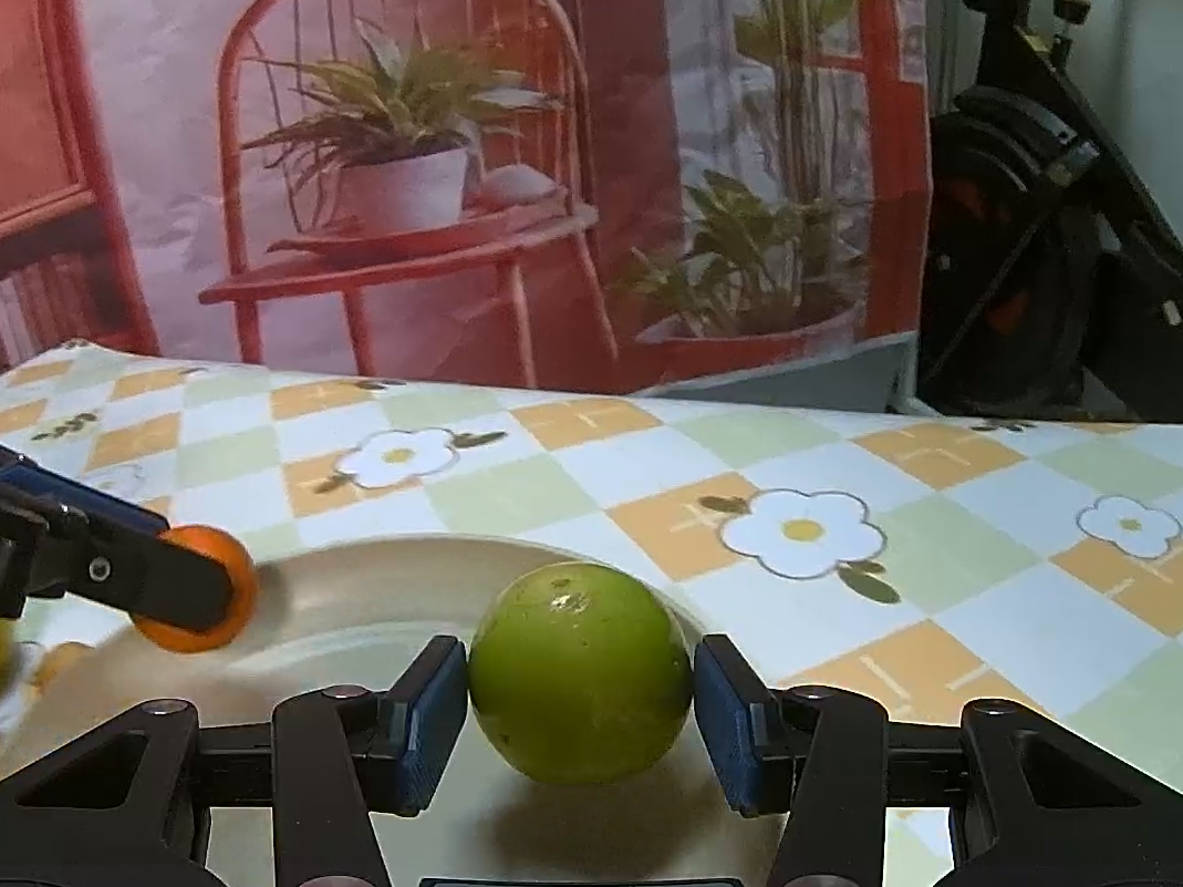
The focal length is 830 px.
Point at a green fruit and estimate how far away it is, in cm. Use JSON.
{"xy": [578, 658], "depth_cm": 13.1}
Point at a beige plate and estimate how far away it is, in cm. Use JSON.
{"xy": [344, 614], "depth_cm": 23.9}
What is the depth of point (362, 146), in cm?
82.9
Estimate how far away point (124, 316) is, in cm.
80.8
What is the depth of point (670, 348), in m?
1.060
